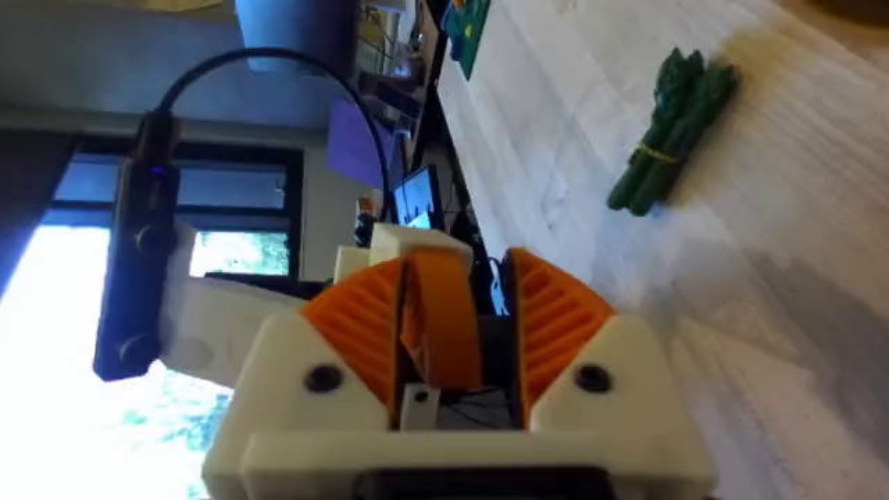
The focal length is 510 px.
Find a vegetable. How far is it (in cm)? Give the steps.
Position in the image: (678, 129)
Edges: (642, 215), (705, 59)
Size in the image = sqrt((705 - 642)**2 + (215 - 59)**2) = 168 px
Physical size ~ 9.0 cm
Depth = focal length * physical size / size in the image = 510 * 9.0 / 168 = 27.3 cm
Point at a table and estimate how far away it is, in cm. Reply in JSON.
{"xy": [778, 224], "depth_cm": 22.9}
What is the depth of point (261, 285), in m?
0.333
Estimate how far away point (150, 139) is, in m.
0.248
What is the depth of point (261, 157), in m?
3.311
